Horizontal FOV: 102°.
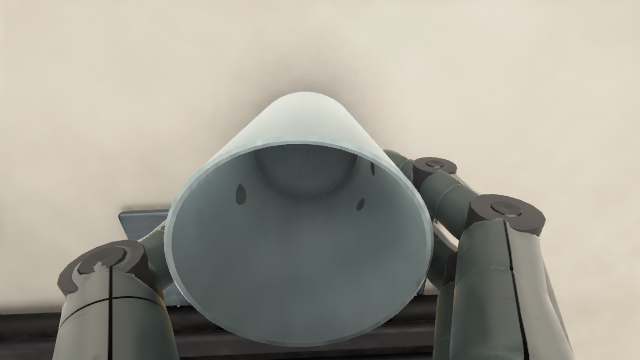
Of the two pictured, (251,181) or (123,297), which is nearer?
(123,297)

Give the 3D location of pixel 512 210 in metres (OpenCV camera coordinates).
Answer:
(0.052, 0.008, 0.070)

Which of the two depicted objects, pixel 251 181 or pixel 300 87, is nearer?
pixel 251 181

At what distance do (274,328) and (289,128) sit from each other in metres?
0.067

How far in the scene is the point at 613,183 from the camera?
19.7cm

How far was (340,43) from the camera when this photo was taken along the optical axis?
15.1 centimetres

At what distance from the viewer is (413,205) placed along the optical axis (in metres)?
0.069

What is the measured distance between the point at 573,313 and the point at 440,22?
0.313 m

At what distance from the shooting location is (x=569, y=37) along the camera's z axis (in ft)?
0.501

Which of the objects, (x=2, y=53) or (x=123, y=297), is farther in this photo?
(x=2, y=53)

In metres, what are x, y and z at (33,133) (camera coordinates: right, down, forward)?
(-0.186, -0.030, 0.170)

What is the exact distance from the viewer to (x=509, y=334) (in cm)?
4.1

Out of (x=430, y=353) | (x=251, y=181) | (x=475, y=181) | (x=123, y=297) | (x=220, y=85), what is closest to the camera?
(x=123, y=297)

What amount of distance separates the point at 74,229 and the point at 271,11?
219 mm

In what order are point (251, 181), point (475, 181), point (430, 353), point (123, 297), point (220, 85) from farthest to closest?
point (430, 353)
point (475, 181)
point (220, 85)
point (251, 181)
point (123, 297)

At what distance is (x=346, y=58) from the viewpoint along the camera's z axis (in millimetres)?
155

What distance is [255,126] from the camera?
74 millimetres

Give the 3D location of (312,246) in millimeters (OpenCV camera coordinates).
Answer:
(-4, 31, 124)

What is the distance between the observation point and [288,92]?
6.40 inches

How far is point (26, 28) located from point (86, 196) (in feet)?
0.350

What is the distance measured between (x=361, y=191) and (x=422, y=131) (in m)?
0.074

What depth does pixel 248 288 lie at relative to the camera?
94 millimetres

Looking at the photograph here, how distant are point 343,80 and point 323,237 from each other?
0.313ft
